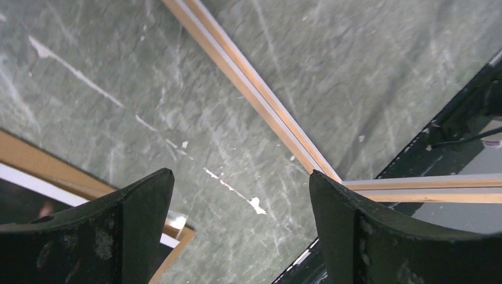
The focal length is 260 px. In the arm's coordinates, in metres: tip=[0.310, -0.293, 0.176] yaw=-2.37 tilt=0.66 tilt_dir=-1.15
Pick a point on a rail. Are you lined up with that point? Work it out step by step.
Rail: at (248, 89)
Going straight down, the gripper lands at: (209, 122)
Gap right in the picture ≈ 0.045 m
Gap up in the picture ≈ 0.039 m
Picture right, in the arm's axes = (cos(yaw), sin(yaw)) = (cos(-2.37), sin(-2.37)) = (-0.717, -0.697)
Picture up, in the arm's axes = (-sin(yaw), cos(yaw)) = (0.697, -0.717)
Move = gap right × picture right + gap up × picture up = 0.045 × (-0.717, -0.697) + 0.039 × (0.697, -0.717) = (-0.005, -0.059) m
New position = tip + move = (0.310, -0.293) + (-0.005, -0.059) = (0.305, -0.352) m
Distance to move = √((-0.005)² + (-0.059)²) = 0.059 m
Lined up (within 0.02 m)? 0.059 ≥ 0.02, so no
